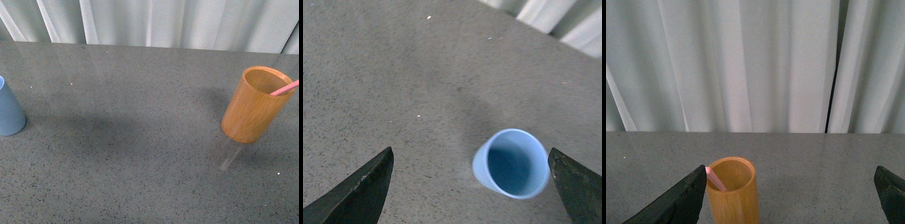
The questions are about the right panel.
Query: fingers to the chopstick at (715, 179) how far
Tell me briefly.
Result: Around 15.9 cm, I'd say.
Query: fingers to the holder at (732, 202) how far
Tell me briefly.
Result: Around 21.0 cm, I'd say.
